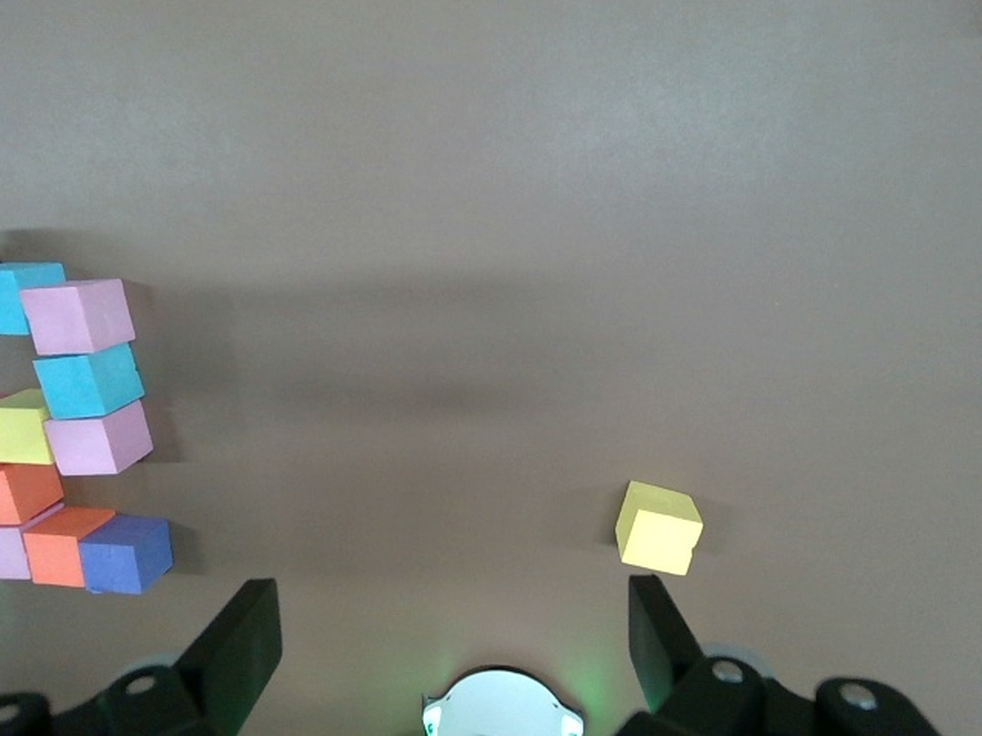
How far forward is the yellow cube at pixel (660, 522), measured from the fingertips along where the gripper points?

Roughly 0.371 m ahead of the tips.

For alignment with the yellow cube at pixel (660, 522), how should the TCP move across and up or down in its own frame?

You'd move 0.168 m right and 0.124 m down.

